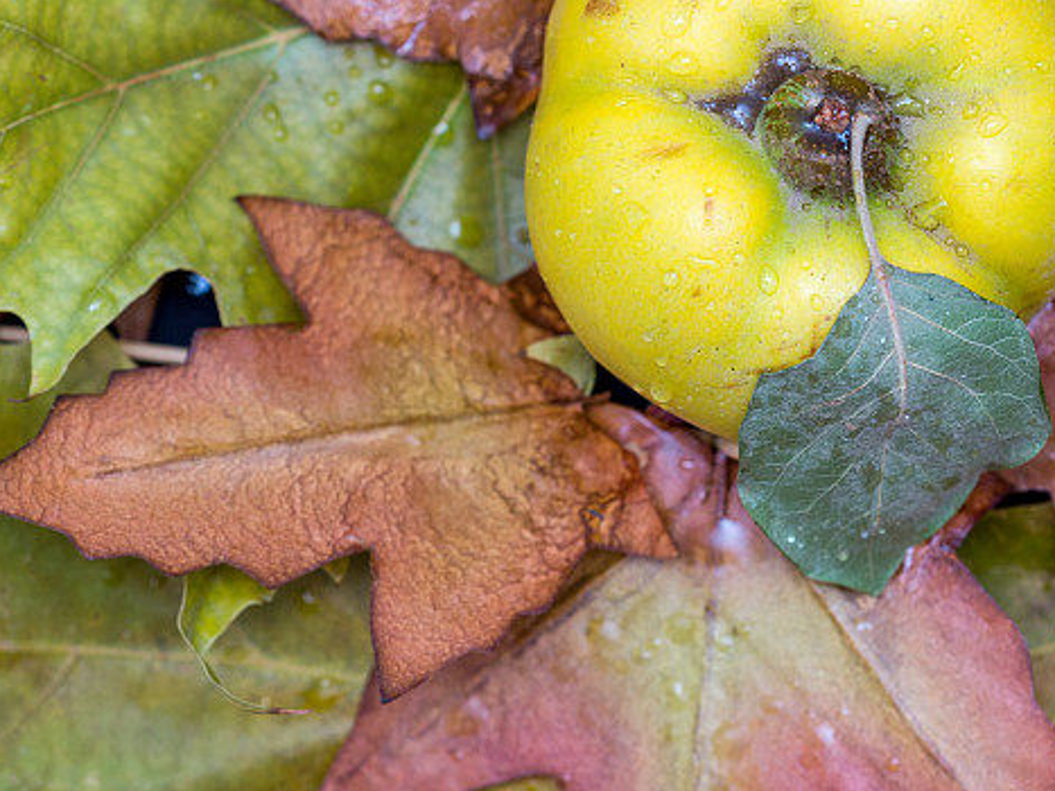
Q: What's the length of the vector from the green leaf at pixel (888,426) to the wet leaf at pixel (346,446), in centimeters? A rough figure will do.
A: 9 centimetres.
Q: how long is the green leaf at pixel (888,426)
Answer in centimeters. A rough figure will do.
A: 5 centimetres.
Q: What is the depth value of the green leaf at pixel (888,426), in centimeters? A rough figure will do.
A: 32 centimetres.
